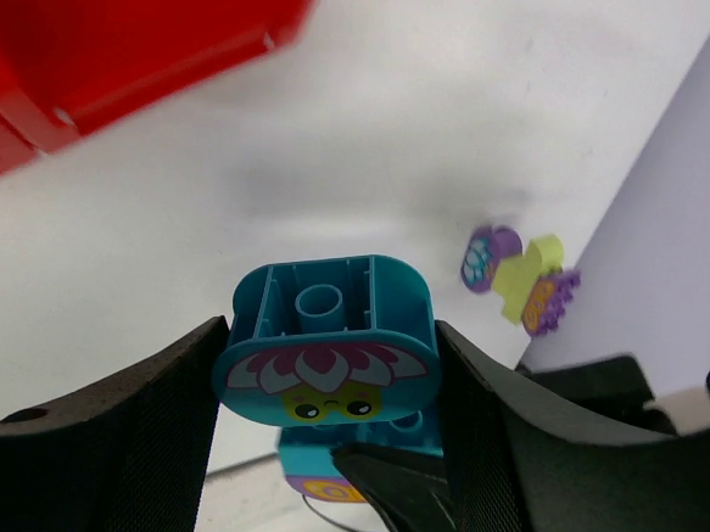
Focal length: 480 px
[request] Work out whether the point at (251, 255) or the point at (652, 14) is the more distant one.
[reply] the point at (652, 14)
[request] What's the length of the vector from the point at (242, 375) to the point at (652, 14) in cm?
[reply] about 47.8 cm
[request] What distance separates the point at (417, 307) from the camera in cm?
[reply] about 14.2 cm
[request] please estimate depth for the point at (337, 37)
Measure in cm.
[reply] about 26.2 cm
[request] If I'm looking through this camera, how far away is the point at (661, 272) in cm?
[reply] about 58.2 cm
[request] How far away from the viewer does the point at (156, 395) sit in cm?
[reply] about 9.2 cm
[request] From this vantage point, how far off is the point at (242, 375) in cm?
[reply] about 12.0 cm
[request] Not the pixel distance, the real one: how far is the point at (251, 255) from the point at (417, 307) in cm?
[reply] about 18.8 cm
